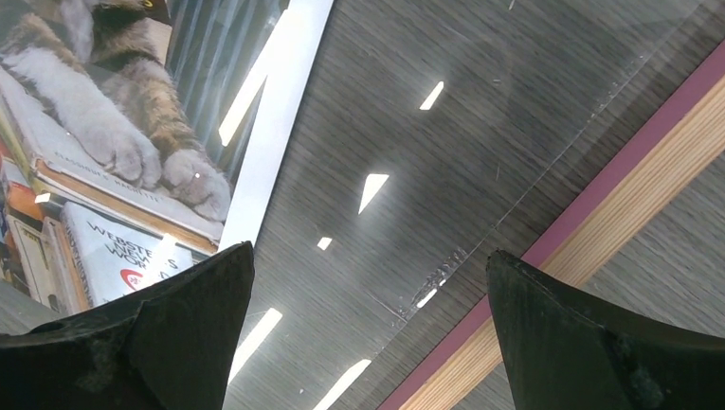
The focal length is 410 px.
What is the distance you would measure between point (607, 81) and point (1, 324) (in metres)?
0.341

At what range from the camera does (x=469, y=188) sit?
157 mm

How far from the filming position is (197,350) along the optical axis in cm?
10.6

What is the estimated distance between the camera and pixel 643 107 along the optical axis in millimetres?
134

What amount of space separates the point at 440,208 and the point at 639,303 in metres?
0.083

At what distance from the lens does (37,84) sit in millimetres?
190

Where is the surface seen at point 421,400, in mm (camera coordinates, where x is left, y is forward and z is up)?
(-26, 181, -88)

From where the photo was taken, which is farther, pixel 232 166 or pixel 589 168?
pixel 232 166

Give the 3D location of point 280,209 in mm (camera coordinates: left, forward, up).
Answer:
(36, 180, -2)

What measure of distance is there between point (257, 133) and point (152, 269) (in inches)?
3.67

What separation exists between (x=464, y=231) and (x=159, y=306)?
11.2 centimetres

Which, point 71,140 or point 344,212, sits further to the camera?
point 71,140

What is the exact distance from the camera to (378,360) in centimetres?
19.0

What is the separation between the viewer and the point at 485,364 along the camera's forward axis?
0.166m

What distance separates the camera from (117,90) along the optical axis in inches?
7.10

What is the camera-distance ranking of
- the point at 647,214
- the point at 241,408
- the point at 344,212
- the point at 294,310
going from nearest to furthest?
the point at 647,214 < the point at 344,212 < the point at 294,310 < the point at 241,408

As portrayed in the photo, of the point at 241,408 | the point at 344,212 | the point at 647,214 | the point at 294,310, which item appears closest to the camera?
the point at 647,214

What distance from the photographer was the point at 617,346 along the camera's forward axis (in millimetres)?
68

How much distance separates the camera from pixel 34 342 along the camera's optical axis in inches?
2.45

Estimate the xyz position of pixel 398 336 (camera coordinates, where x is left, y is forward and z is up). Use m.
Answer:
(-0.016, 0.184, -0.060)

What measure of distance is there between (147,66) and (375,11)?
0.324 ft

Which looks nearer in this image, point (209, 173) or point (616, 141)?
point (616, 141)

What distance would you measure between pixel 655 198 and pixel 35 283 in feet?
0.978
